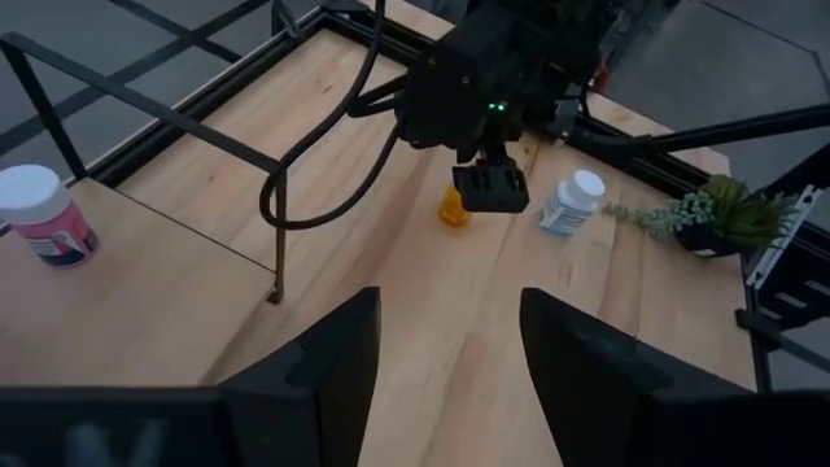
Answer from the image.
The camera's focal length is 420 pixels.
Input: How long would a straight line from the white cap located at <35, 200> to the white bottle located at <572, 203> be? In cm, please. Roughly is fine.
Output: around 48 centimeters
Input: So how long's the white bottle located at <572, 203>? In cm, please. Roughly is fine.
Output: around 9 centimeters
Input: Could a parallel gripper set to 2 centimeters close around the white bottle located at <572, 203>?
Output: no
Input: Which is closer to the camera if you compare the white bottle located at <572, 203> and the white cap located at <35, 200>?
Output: the white cap
